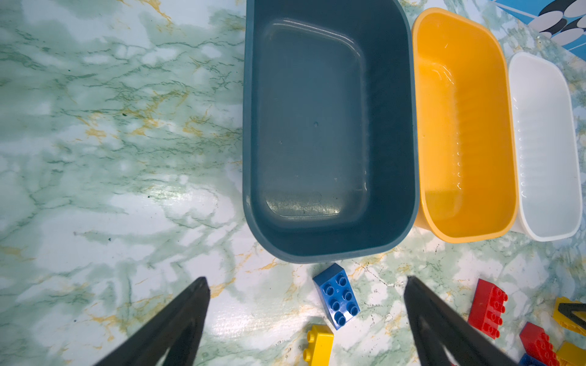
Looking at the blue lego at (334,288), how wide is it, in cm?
3.3 centimetres
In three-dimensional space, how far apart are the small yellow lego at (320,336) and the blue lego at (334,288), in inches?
1.8 inches
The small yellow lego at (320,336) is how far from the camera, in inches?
8.2 inches
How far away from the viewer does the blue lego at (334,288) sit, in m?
0.211 metres
